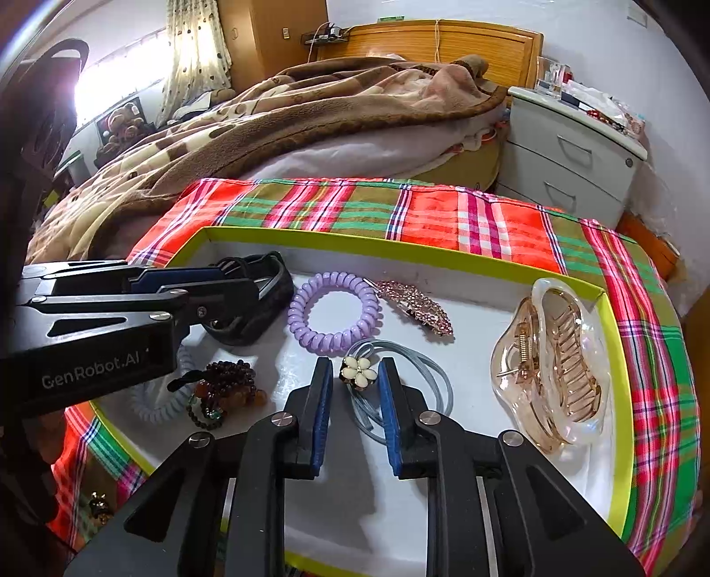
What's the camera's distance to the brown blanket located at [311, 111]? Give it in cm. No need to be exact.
Maybe 41 centimetres.
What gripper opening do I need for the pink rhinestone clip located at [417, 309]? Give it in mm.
My estimate is 16 millimetres.
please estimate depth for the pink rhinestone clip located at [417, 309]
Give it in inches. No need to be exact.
The depth is 6 inches.
